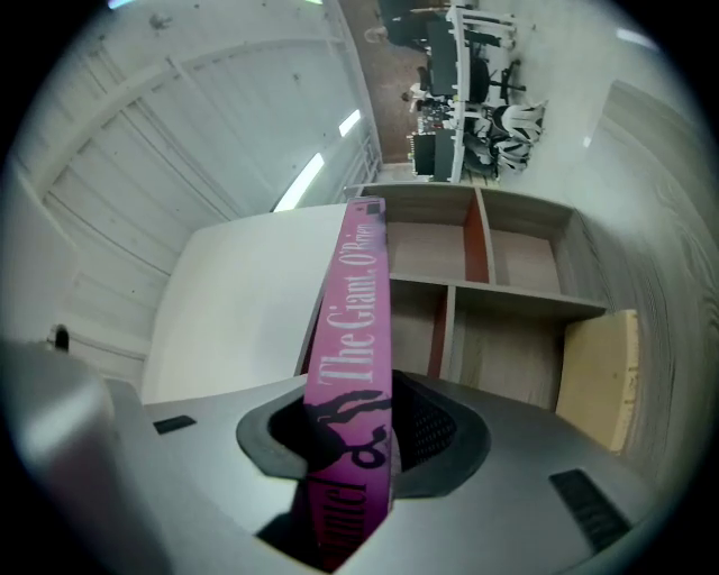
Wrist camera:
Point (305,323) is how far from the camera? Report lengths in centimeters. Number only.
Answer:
42.2
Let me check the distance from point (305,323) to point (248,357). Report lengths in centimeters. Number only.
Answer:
21.5
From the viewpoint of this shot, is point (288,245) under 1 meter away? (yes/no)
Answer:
yes
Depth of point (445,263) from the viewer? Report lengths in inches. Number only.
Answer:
15.5
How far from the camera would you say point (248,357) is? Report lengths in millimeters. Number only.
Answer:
424
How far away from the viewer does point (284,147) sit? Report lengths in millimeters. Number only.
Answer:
1721
